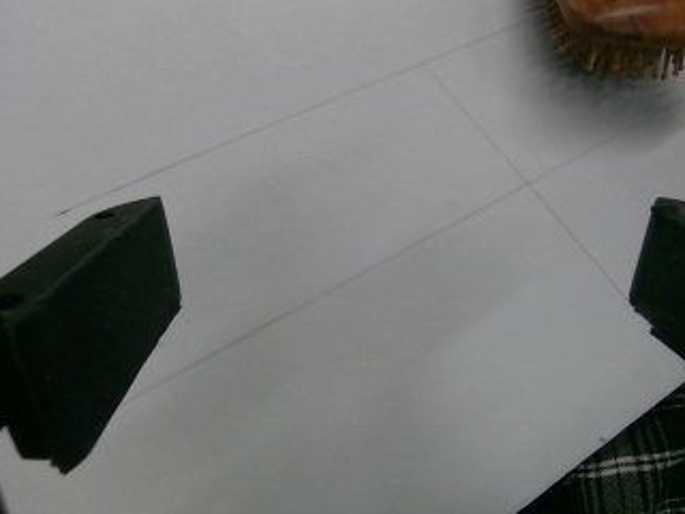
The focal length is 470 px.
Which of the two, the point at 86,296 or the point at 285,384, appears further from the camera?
the point at 285,384

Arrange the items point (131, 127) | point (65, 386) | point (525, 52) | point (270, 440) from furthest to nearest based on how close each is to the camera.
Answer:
1. point (525, 52)
2. point (131, 127)
3. point (270, 440)
4. point (65, 386)

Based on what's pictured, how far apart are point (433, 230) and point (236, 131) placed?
11.0cm

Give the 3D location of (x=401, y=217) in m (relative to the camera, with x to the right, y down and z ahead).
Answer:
(0.028, -0.018, 0.215)

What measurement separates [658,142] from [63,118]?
30.5 cm

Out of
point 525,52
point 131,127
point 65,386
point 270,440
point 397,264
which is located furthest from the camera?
point 525,52

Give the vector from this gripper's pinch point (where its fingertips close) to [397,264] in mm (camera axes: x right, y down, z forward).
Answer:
(12, 8, 97)

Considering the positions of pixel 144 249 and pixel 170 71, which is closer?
pixel 144 249

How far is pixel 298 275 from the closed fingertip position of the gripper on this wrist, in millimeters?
101

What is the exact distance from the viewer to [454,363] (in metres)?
0.185

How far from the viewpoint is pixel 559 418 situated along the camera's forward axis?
0.575ft

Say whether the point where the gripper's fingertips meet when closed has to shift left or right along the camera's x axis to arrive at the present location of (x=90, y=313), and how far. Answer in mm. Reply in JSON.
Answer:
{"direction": "left", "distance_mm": 48}

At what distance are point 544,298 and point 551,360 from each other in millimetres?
27

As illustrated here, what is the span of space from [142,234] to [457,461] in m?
0.141

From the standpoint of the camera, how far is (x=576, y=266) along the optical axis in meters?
0.203

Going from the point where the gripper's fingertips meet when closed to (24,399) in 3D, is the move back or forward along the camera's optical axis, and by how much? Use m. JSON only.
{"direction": "back", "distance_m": 0.048}

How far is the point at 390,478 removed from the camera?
0.548 feet

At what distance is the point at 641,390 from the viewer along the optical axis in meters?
0.179

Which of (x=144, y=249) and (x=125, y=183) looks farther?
(x=125, y=183)

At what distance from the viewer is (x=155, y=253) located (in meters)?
0.085

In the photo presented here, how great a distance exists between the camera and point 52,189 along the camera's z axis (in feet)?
0.727

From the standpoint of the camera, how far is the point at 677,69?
22.2 centimetres

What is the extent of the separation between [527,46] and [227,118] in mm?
175

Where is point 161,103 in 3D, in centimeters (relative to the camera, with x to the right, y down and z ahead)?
(-9.2, -7.8, 24.4)

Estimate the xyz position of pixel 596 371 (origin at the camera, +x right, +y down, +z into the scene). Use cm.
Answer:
(10.4, 4.7, 18.3)

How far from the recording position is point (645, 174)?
0.224 metres

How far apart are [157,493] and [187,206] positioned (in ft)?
0.386
